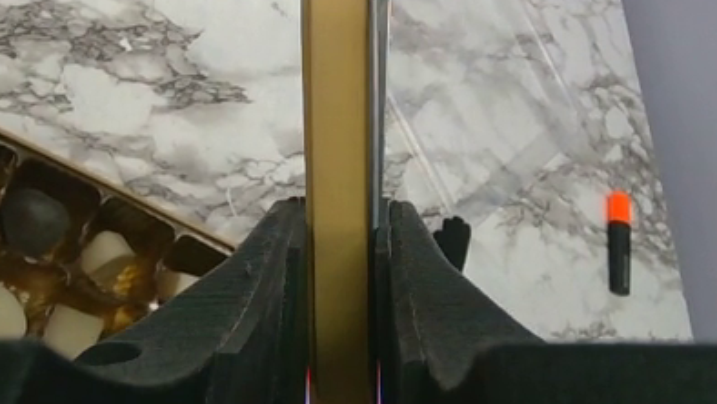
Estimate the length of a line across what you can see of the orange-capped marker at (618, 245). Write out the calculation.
True size ≈ 10.7 cm
Endpoints: (618, 191), (618, 293)
Apparent size = 293 - 191 = 102 px
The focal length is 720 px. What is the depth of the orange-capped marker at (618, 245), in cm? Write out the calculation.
Distance from the camera = focal length × true size / apparent size = 720 × 10.7 / 102 = 75.5 cm
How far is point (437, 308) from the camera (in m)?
0.087
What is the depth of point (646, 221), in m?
0.798
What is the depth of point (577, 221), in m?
0.709
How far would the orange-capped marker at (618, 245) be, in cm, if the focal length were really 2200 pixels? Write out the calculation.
Distance from the camera = focal length × true size / apparent size = 2200 × 10.7 / 102 = 230.8 cm
